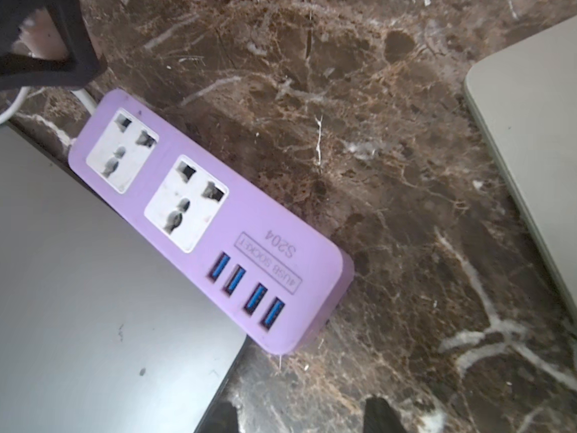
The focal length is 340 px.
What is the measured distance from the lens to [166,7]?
0.765 ft

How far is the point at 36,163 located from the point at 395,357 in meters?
0.237

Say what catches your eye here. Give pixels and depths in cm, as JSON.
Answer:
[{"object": "dark laptop", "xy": [1, 343], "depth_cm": 20.0}, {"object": "bare bench", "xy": [394, 82], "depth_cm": 17.4}]

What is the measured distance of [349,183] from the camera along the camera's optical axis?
17.1 cm

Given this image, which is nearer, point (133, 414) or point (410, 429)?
point (410, 429)

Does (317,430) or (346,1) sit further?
(346,1)

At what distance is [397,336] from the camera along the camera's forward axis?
150 millimetres

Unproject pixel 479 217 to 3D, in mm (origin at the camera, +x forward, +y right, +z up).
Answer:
(149, 86, -1)

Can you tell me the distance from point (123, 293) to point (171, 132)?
0.083m

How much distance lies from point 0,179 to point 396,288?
0.254m

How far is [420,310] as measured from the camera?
0.488ft

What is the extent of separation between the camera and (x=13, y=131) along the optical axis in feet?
0.769

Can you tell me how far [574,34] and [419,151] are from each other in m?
0.075

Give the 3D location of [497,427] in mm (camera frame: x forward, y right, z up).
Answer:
(131, 84, -79)

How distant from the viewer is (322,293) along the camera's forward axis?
0.438ft

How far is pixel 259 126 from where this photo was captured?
0.634 ft

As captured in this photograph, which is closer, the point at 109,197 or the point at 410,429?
the point at 410,429

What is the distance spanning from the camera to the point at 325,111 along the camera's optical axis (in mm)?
183
